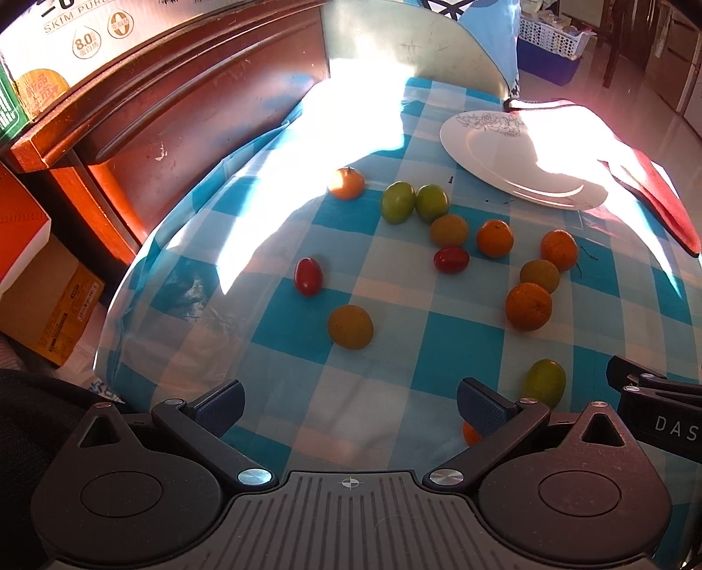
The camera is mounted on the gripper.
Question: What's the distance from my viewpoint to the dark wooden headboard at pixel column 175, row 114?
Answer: ~0.232 m

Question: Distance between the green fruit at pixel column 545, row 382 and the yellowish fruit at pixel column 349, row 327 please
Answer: ~0.125 m

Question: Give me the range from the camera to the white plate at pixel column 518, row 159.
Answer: ~0.306 m

